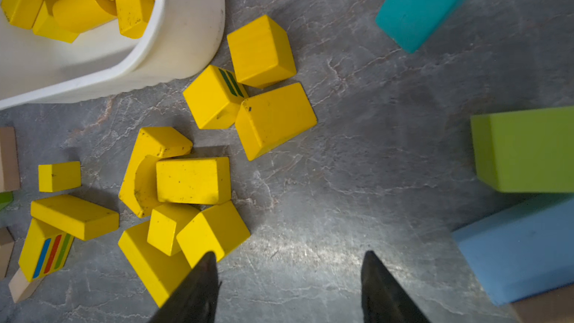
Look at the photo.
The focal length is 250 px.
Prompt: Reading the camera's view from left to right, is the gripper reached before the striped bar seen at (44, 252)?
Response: No.

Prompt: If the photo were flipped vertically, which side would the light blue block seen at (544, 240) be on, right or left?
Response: Right.

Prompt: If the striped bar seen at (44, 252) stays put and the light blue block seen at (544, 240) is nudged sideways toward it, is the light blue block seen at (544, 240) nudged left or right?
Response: Left.

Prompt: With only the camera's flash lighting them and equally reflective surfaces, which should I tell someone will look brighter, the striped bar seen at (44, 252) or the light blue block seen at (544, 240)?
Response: The light blue block.

